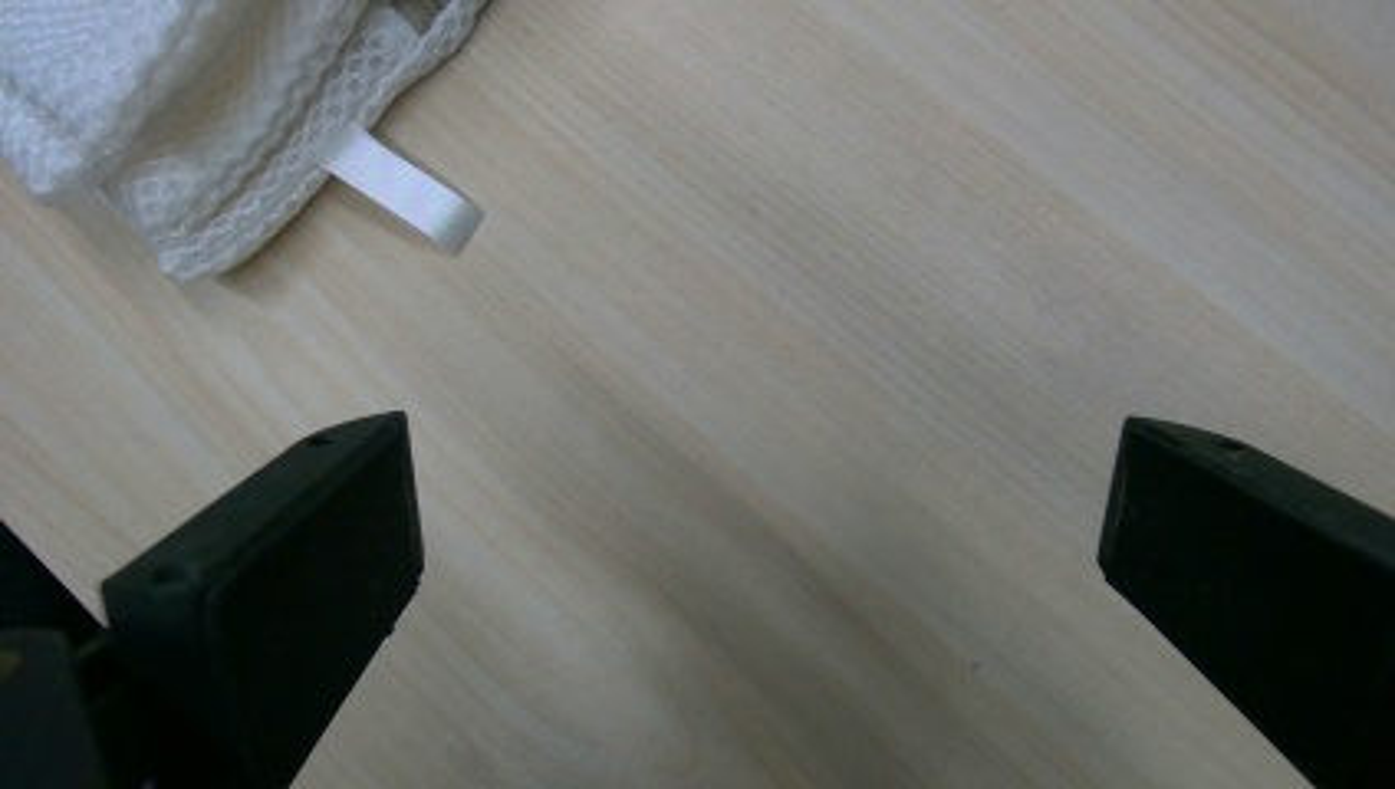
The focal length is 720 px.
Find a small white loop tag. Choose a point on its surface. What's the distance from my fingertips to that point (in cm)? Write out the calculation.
Where the fingertips would meet: pixel (752, 449), depth ≈ 11.2 cm
Small white loop tag: pixel (403, 192), depth ≈ 14.4 cm
Ahead = object depth - fingertip depth = 14.4 - 11.2 = 3.2 cm
Right of the fingertips ≈ -6.8 cm
Down from the fingertips ≈ -4.9 cm
Total distance = √(ahead² + right² + down²) = √(3.2² + (-6.8)² + (-4.9)²) = 9.0 cm
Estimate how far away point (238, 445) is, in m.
0.14
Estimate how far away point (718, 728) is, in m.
0.13
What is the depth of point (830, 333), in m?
0.14
